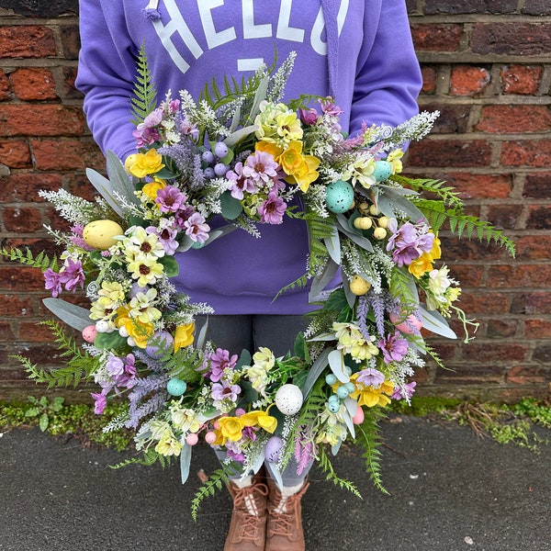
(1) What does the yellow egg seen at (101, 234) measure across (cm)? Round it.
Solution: 4 cm
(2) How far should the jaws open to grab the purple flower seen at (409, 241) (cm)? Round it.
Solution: 7 cm
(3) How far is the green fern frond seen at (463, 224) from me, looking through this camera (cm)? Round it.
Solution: 107 cm
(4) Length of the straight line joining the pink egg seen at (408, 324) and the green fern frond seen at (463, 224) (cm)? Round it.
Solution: 18 cm
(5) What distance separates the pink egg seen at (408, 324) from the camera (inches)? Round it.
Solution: 46 in
